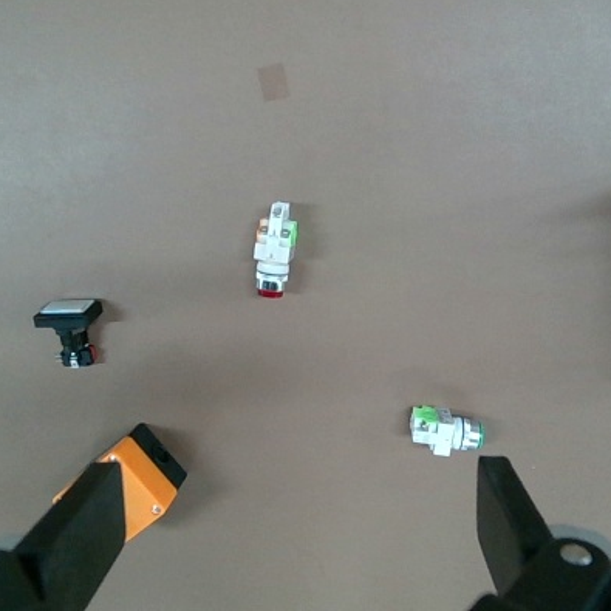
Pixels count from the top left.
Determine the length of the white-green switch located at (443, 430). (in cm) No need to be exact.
I make the white-green switch located at (443, 430) about 7 centimeters.

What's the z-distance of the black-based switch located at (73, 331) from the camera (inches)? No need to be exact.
Looks like 21 inches.

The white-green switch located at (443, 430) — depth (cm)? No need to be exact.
52 centimeters or so.

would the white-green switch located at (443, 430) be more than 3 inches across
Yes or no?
No

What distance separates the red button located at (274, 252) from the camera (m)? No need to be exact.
Roughly 0.51 meters from the viewpoint.

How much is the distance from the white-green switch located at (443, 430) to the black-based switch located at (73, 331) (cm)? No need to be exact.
About 34 centimeters.

